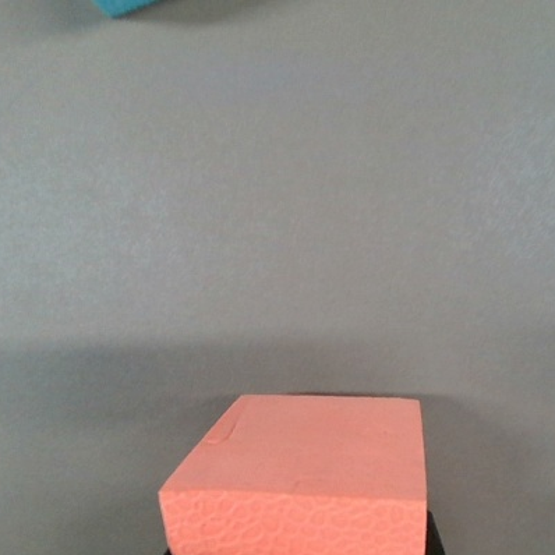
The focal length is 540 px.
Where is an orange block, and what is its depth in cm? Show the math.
Position in the image: (293, 509)
Opposite edges: (166, 532), (424, 532)
Apparent size = 424 - 166 = 258 px
Actual size ≈ 5.9 cm
Distance from the camera = focal length · actual size / apparent size = 540 · 5.9 / 258 = 12.3 cm
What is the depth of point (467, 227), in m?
0.189
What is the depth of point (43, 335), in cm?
20.4
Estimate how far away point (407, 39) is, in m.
0.184
